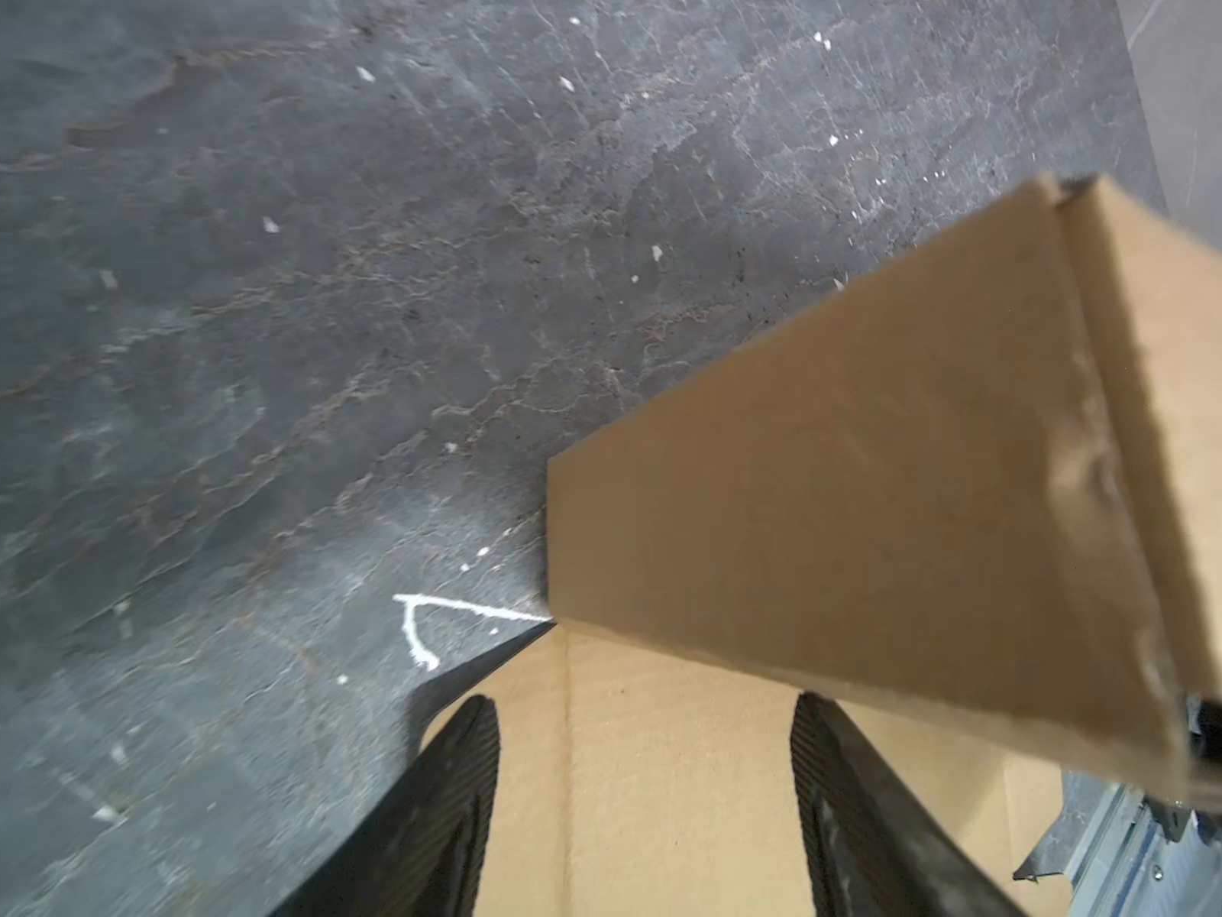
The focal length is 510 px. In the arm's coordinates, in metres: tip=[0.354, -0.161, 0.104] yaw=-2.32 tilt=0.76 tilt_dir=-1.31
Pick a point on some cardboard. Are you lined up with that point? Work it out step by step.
Cardboard: at (1007, 504)
Going straight down, the gripper lands at: (519, 635)
Offset right in the picture ≈ 0.009 m
Offset up in the picture ≈ 0.037 m
Picture right, in the arm's axes = (cos(yaw), sin(yaw)) = (cos(-2.32), sin(-2.32)) = (-0.681, -0.732)
Picture up, in the arm's axes = (-sin(yaw), cos(yaw)) = (0.732, -0.681)
Move = offset right × picture right + offset up × picture up = 0.009 × (-0.681, -0.732) + 0.037 × (0.732, -0.681) = (0.021, -0.032) m
New position = tip + move = (0.354, -0.161) + (0.021, -0.032) = (0.375, -0.193) m
Length of the move = √(0.021² + (-0.032)²) = 0.038 m
Lined up (within 0.02 m)? 0.038 ≥ 0.02, so no
